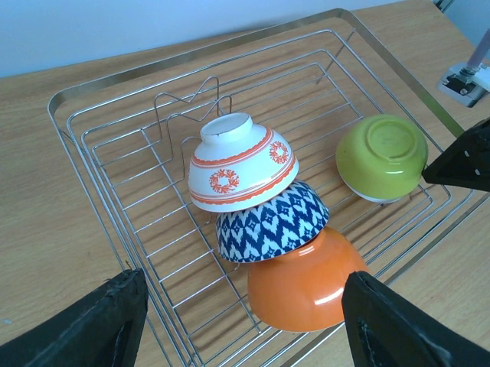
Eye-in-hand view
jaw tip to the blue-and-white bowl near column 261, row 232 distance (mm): 155
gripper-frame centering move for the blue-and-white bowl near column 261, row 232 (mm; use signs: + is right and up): [13, -75]
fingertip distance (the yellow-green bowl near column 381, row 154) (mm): 303
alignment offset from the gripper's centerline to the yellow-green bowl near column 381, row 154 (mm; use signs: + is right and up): [156, -51]
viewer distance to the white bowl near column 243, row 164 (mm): 252
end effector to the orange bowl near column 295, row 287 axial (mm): 107
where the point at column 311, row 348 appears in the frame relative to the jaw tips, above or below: below
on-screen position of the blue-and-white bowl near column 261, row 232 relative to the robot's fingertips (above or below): above
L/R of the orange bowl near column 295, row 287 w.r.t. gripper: right
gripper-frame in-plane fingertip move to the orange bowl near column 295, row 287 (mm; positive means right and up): [39, -108]
